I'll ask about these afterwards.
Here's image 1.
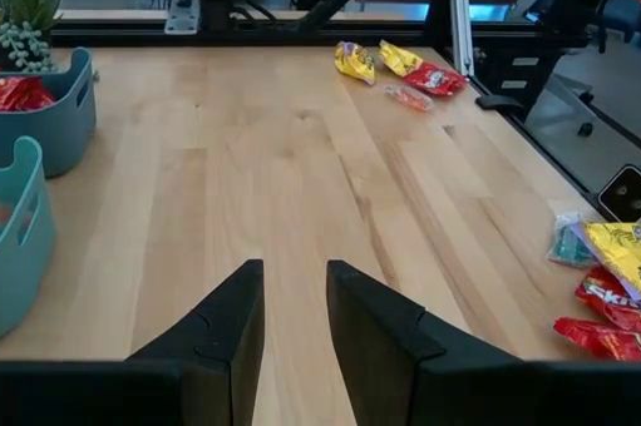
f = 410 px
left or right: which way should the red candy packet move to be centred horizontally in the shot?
Left
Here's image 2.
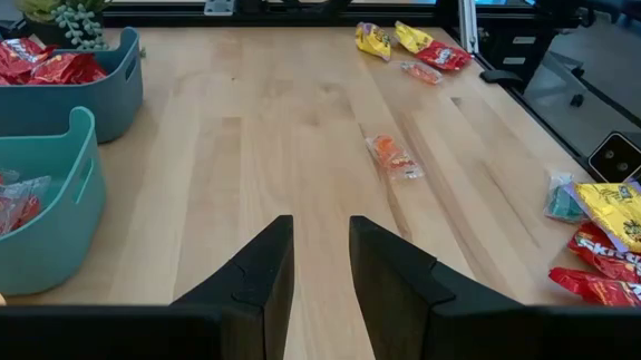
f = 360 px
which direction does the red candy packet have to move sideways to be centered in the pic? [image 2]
Left
